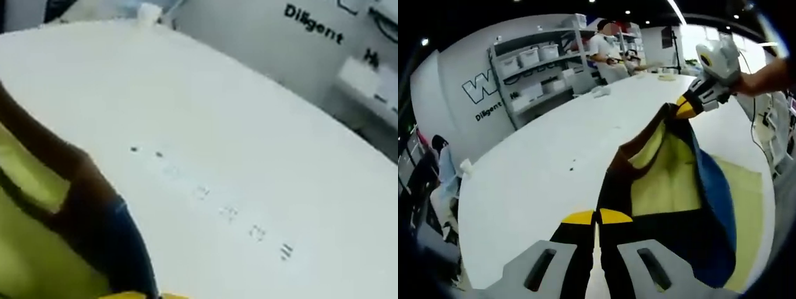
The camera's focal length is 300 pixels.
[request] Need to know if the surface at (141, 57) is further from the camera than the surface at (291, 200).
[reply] Yes
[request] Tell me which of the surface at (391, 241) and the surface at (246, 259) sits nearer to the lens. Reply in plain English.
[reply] Of the surface at (391, 241) and the surface at (246, 259), the one in front from the camera's view is the surface at (246, 259).
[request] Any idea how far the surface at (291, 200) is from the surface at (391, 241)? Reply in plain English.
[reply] The segment joining the surface at (291, 200) and the surface at (391, 241) has a length of 23.3 cm.
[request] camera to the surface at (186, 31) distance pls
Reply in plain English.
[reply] Along the camera's viewing axis, the surface at (186, 31) is 248.4 cm out.
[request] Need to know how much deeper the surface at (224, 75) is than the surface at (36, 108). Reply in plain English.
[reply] The difference in camera distance, the surface at (224, 75) minus the surface at (36, 108), is 34.7 cm.
